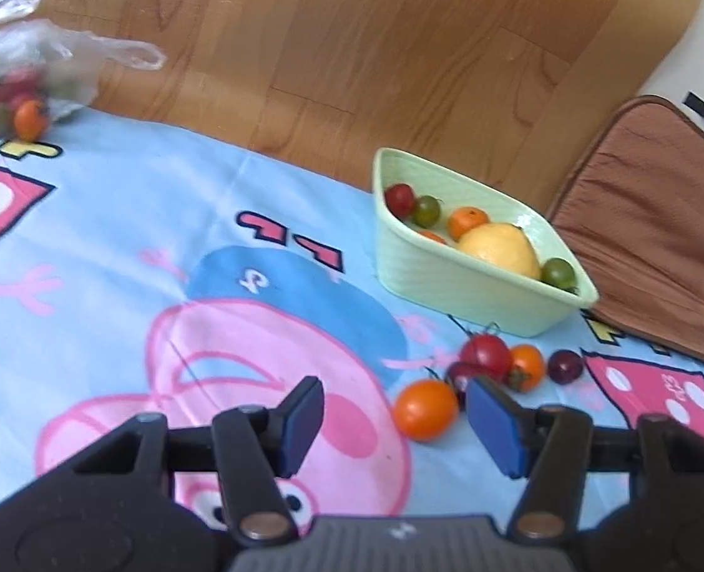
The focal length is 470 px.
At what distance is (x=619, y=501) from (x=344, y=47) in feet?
1.399

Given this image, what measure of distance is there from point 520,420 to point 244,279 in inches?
7.61

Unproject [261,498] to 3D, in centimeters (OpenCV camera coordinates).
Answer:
(-1.6, 3.5, 7.1)

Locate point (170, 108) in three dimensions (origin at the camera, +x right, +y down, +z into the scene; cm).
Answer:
(-17.8, -16.8, 40.1)

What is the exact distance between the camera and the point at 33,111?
279 millimetres

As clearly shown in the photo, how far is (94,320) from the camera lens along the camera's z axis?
0.197m

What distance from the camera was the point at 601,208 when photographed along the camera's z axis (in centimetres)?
48.0

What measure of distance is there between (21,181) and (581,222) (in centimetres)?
54.4

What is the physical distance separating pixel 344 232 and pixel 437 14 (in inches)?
8.79

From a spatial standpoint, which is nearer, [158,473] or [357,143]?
[158,473]

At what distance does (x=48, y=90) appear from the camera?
29.7 cm

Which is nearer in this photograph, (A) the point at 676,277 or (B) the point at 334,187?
(B) the point at 334,187

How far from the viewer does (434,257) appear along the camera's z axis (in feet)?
0.900

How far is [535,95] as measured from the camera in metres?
0.423

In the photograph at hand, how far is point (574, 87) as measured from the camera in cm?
41.2

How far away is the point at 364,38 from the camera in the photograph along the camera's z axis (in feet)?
1.282

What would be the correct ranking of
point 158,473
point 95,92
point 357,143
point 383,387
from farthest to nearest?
point 357,143 → point 95,92 → point 383,387 → point 158,473
